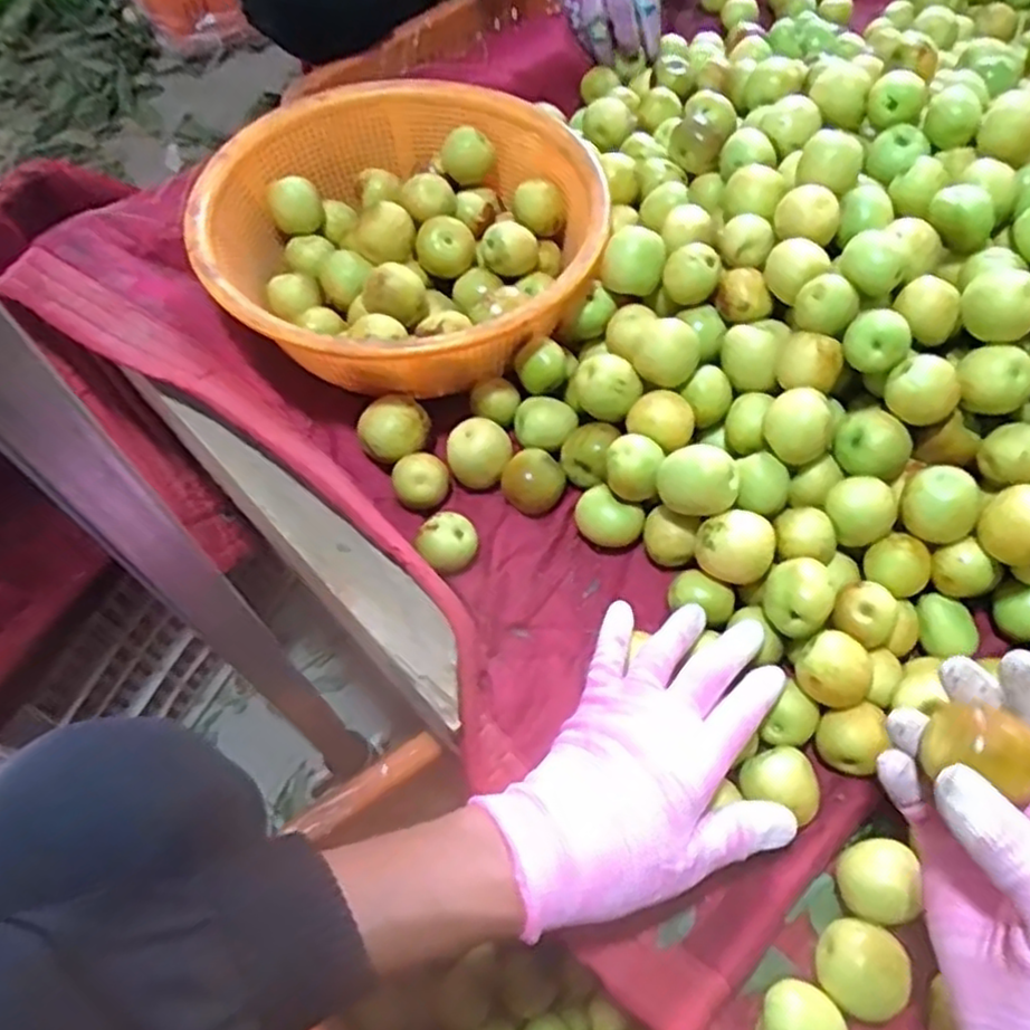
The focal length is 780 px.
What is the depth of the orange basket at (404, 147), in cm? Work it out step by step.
Opposite edges: (182, 232), (609, 232)
True span ≈ 29.4 cm
Apparent span = 609 − 182 = 427 px
Distance = focal length × true span / apparent span = 780 × 29.4 / 427 = 53.7 cm
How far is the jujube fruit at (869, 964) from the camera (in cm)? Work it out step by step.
Opposite edges: (863, 920), (863, 1022)
True span ≈ 4.8 cm
Apparent span = 1022 − 920 = 102 px
Distance = focal length × true span / apparent span = 780 × 4.8 / 102 = 36.7 cm
